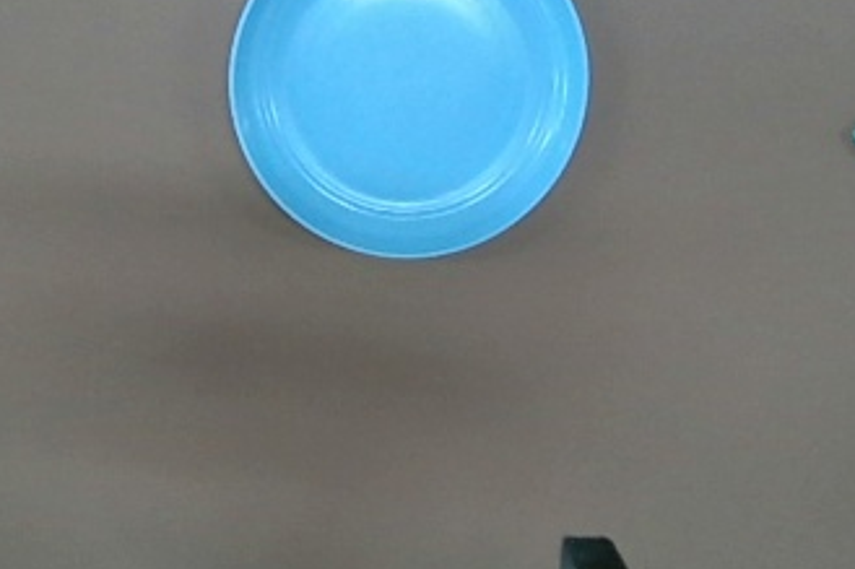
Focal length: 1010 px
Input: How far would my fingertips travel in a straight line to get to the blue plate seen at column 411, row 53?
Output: My estimate: 42.9 cm.
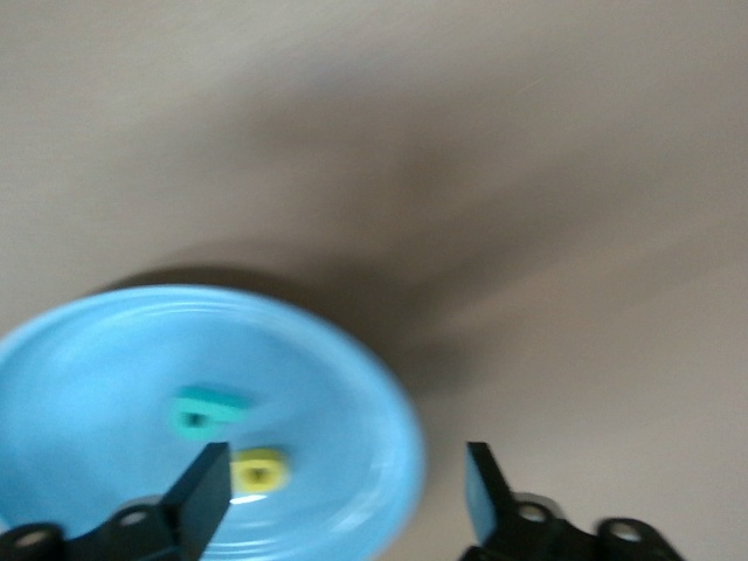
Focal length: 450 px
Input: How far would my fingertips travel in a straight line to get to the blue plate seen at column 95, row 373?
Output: My estimate: 12.2 cm.
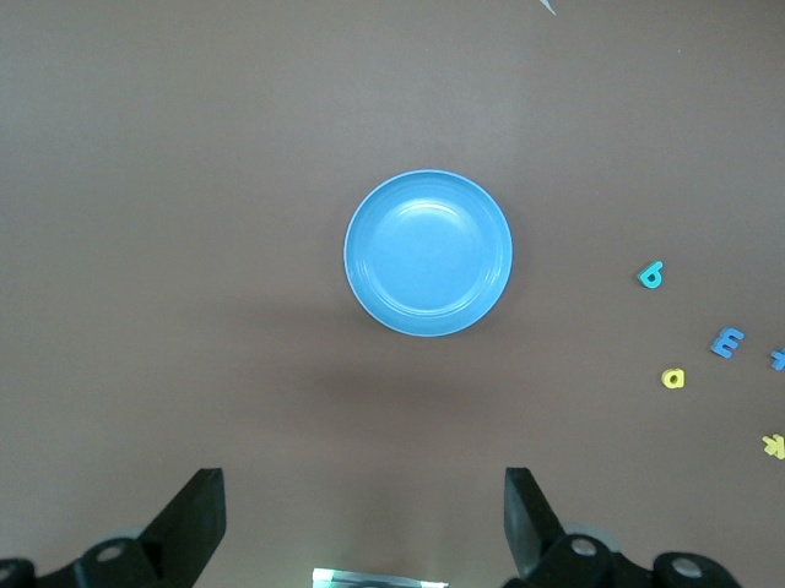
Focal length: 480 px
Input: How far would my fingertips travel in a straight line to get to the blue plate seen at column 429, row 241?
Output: My estimate: 43.2 cm.
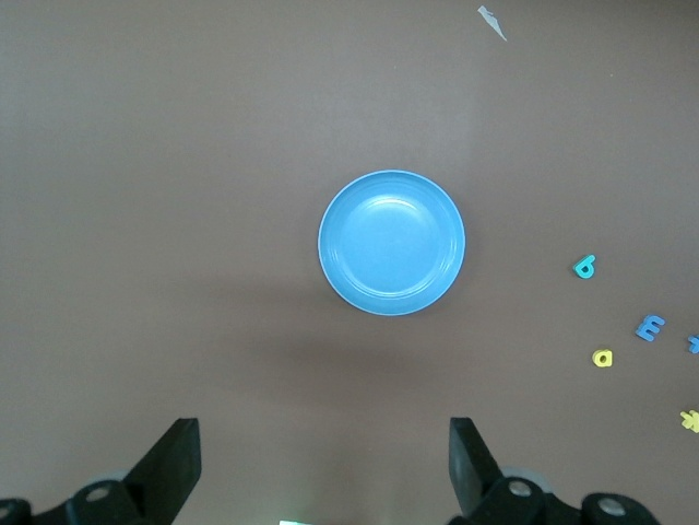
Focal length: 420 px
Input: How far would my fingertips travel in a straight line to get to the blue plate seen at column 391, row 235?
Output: My estimate: 43.9 cm.
